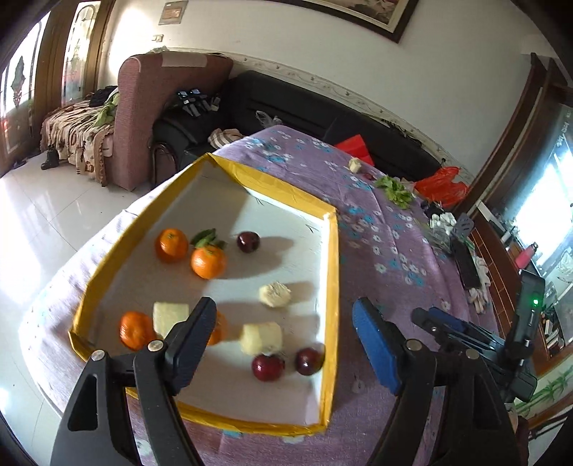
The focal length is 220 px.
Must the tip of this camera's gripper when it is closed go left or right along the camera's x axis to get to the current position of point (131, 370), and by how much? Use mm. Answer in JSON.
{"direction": "left", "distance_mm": 58}

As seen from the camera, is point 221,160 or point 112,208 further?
point 112,208

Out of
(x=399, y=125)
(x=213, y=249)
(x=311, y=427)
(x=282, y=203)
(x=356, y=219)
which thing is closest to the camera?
(x=311, y=427)

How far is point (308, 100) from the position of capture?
1313 millimetres

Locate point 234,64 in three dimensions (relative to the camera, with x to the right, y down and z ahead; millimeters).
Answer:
(-422, -1474, 1369)

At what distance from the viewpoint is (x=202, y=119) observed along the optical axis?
1126mm

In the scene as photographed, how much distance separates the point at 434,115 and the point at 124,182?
236.0cm

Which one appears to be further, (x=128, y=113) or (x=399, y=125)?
(x=399, y=125)

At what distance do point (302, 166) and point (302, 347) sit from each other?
428 millimetres

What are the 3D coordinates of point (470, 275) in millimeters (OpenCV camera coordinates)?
(516, 94, 447)

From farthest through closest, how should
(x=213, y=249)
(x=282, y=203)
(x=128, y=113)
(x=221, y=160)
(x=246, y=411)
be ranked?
(x=128, y=113), (x=282, y=203), (x=221, y=160), (x=213, y=249), (x=246, y=411)

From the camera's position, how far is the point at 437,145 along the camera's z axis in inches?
54.50

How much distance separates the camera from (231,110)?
4.499 feet

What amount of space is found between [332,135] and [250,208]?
1.31 m

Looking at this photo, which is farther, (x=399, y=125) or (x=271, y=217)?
(x=399, y=125)

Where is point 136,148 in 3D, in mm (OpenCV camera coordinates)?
(-894, -558, 1021)

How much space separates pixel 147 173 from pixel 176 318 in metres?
1.48

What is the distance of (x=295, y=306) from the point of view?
24.6cm

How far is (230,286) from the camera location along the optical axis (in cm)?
23.1

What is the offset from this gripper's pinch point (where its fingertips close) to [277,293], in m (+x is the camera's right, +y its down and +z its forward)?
(-0.008, 0.020, 0.099)

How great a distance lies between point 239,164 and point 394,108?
1.65 metres

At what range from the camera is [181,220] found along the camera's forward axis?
260 mm

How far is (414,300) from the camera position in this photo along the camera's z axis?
33.2cm

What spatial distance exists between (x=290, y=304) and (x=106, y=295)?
0.658 ft

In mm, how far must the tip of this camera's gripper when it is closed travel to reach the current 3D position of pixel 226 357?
102

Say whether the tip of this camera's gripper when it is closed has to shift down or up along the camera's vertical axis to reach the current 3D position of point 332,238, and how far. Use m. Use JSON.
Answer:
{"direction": "up", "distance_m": 0.039}

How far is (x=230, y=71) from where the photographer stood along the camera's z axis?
54.22 inches
